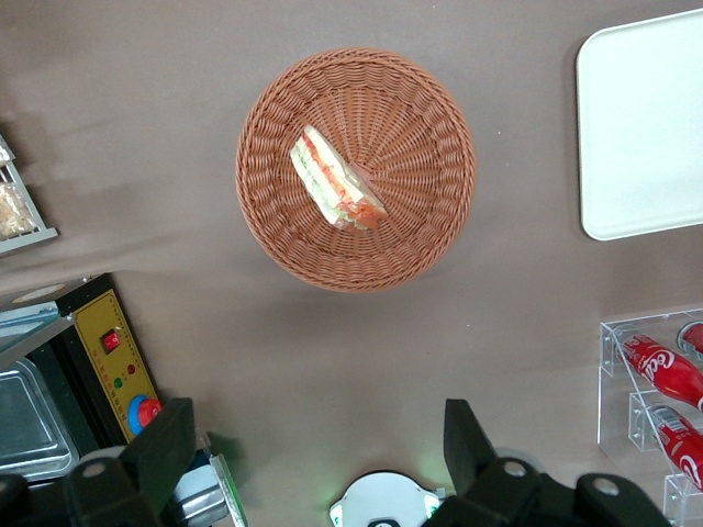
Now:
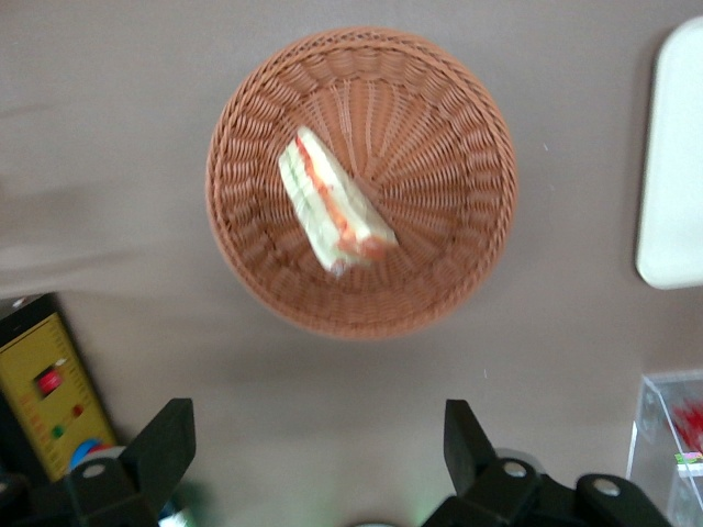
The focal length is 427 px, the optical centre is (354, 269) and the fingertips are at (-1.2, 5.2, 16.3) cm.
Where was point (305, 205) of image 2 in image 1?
[313, 181]
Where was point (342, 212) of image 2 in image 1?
[341, 183]
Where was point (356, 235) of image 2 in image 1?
[352, 199]
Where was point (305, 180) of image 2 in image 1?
[312, 164]
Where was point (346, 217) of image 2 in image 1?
[344, 186]
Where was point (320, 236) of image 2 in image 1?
[325, 201]
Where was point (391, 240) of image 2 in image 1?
[382, 210]
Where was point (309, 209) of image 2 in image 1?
[315, 183]
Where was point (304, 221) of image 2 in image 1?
[313, 193]
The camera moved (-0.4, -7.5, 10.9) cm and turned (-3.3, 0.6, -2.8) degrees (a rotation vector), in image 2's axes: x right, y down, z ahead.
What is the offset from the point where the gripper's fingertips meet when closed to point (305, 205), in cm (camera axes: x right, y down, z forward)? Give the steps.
Match in image 1: (313, 181)
Lens distortion: small
Corrected for the turn = (313, 181) rotated by (3.3, -0.6, 2.8) degrees = (313, 153)
Disparity in y = 153 - 205 = -52 px
Pixels from centre = 153 - 269 = -116 px
Depth = (focal length · move down - pixels from centre · move ahead) / disparity = (427 · (-7.5) - (-116) · 10.9) / (-52) = (-3202.5 - (-1264.4)) / (-52) = -1938.1 / (-52) = 37.3 cm
Right of the camera = (x - centre x) · depth / focal length = (305 - 354) · 37.3 / 427 = -4.3 cm
Down from the camera = (y - centre y) · depth / focal length = (205 - 269) · 37.3 / 427 = -5.6 cm
From the fingertips = (right, down, depth) - fingertips = (-4.3, -5.6, 37.3) - (-1.2, 5.2, 16.3) = (-3.1, -10.8, 21.0) cm
Between the fingers? no
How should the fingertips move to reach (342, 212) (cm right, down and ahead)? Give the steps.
Match in image 1: (341, 183)
Lens distortion: small
Corrected for the turn = (341, 183) rotated by (3.3, -0.6, 2.8) degrees = (341, 156)
Disparity in y = 156 - 212 = -56 px
Pixels from centre = 156 - 269 = -113 px
Depth = (focal length · move down - pixels from centre · move ahead) / disparity = (427 · (-7.5) - (-113) · 10.9) / (-56) = (-3202.5 - (-1231.7)) / (-56) = -1970.8 / (-56) = 35.2 cm
Right of the camera = (x - centre x) · depth / focal length = (342 - 354) · 35.2 / 427 = -1.0 cm
Down from the camera = (y - centre y) · depth / focal length = (212 - 269) · 35.2 / 427 = -4.7 cm
From the fingertips = (right, down, depth) - fingertips = (-1.0, -4.7, 35.2) - (-1.2, 5.2, 16.3) = (0.2, -9.9, 18.9) cm
Between the fingers? no
